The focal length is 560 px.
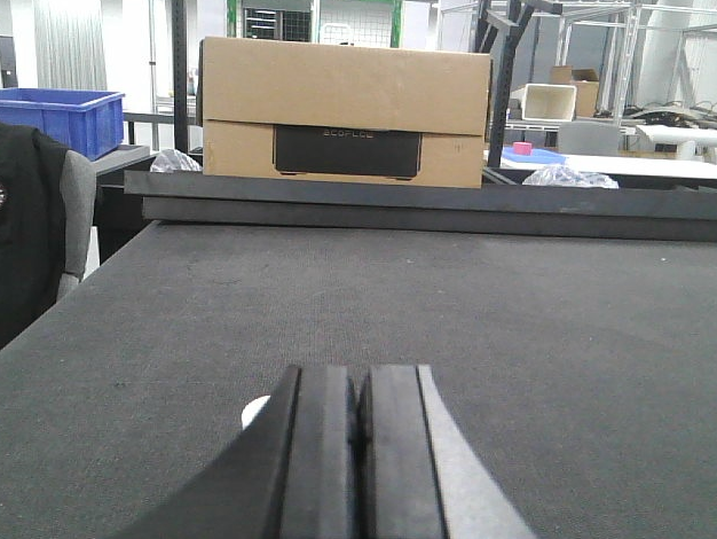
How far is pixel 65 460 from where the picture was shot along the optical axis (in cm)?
37.6

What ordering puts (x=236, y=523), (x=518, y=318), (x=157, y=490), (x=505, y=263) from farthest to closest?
(x=505, y=263) → (x=518, y=318) → (x=157, y=490) → (x=236, y=523)

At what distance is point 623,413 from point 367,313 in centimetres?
26.1

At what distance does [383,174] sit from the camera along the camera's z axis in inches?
36.74

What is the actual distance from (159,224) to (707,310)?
79.6cm

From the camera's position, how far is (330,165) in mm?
922

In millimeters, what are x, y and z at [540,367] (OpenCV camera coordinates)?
(161, 87, 512)

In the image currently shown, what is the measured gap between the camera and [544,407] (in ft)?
1.48

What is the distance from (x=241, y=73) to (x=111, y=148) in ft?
3.03

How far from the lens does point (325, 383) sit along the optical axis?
3.90 inches

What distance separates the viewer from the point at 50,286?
110.8 centimetres

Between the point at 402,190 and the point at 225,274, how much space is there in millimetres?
345

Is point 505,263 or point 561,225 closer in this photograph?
point 505,263

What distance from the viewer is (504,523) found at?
0.07 meters

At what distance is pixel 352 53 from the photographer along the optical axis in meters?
0.89

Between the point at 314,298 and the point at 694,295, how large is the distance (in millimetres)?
468

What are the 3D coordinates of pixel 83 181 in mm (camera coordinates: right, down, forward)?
(-525, -167, 1065)

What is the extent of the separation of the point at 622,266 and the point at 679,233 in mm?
250

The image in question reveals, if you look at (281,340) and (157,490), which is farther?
(281,340)

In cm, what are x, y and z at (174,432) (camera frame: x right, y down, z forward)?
(-13.0, 11.5, 40.6)

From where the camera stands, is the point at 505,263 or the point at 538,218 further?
the point at 538,218

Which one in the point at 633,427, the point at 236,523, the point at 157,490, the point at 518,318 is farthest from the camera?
the point at 518,318

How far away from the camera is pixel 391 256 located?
0.81 meters
